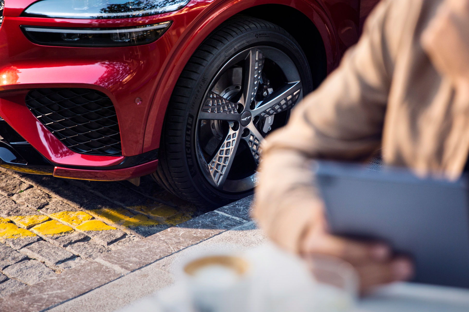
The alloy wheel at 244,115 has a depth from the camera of 2.57 metres.
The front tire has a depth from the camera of 2.52 metres.
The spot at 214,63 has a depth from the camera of 2.41 metres.
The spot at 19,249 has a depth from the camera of 2.42 metres.
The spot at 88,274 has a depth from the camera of 2.17 metres.
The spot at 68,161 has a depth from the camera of 2.34 metres.
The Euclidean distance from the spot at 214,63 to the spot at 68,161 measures 0.56 metres.
